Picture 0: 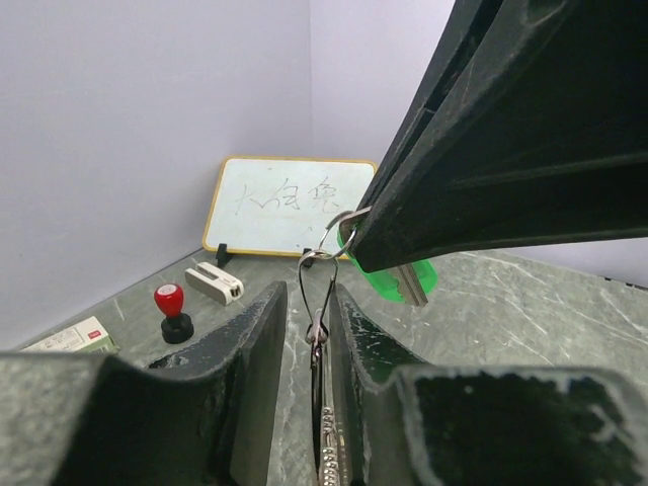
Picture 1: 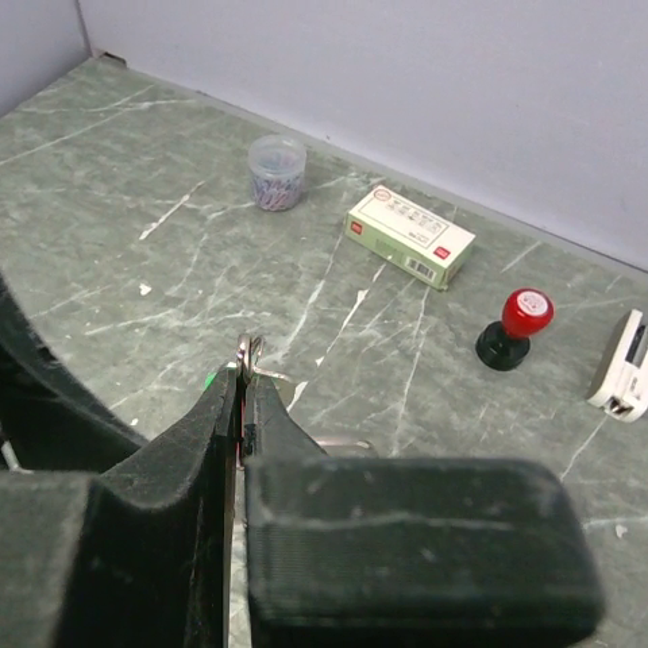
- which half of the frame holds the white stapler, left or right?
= right
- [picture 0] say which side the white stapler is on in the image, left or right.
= left
